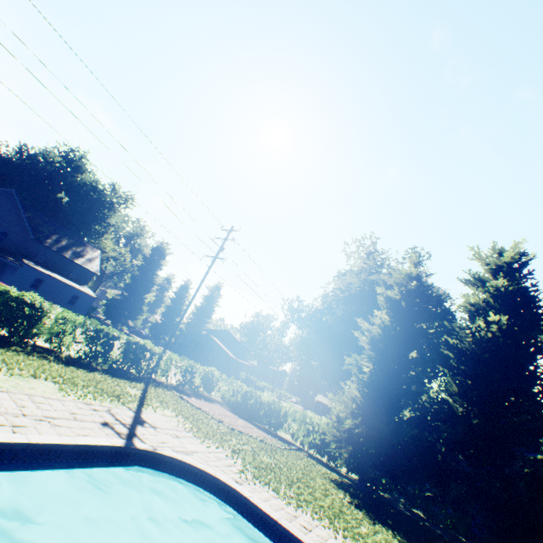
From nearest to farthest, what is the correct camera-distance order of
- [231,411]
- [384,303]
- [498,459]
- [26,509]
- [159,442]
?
1. [26,509]
2. [159,442]
3. [498,459]
4. [384,303]
5. [231,411]

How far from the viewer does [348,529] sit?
7.21m

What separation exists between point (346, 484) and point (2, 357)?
1389 cm

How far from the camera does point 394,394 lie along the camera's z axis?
12.4m

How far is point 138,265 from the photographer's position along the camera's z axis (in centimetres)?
4297

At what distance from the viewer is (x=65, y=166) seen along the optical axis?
2185 inches

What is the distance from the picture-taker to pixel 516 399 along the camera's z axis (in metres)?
11.6

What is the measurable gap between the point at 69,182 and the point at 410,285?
62452 mm

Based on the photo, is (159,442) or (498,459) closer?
(159,442)

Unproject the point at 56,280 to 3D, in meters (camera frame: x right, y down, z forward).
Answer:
(-29.53, 1.22, 37.28)

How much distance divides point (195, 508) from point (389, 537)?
5.87 metres

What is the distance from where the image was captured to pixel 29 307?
11047 millimetres

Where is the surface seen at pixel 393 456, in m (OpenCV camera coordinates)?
(5.31, 8.08, 11.84)

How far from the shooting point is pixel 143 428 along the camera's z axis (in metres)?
7.86

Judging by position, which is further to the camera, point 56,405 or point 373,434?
point 373,434

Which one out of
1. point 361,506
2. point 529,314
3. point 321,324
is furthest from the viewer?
point 321,324

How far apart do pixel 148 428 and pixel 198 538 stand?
304cm

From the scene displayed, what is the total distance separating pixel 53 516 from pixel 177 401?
313 inches

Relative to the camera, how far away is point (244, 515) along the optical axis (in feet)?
20.8

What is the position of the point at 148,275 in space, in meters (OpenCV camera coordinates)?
(-19.04, 0.59, 42.16)

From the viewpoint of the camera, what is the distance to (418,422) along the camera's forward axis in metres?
11.8

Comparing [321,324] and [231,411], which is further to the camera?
[321,324]

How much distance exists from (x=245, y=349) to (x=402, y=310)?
202 ft
